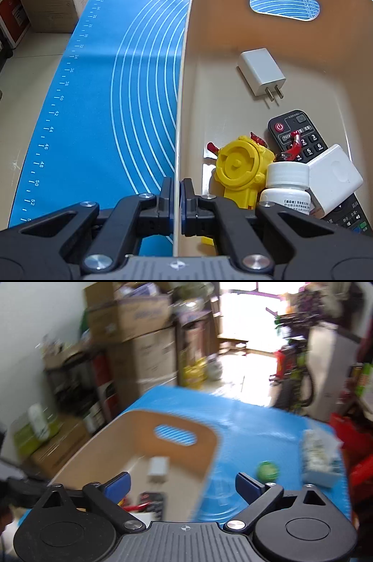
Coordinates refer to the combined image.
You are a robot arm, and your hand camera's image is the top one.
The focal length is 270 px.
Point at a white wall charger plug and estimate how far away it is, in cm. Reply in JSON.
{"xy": [261, 77], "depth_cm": 26.8}
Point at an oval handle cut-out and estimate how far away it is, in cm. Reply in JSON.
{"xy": [285, 6], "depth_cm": 37.3}
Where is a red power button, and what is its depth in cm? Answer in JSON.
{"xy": [279, 127], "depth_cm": 24.5}
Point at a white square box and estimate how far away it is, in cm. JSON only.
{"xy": [334, 177], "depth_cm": 18.7}
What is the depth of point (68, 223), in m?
0.074
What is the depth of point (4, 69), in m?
0.878
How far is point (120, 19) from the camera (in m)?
0.345
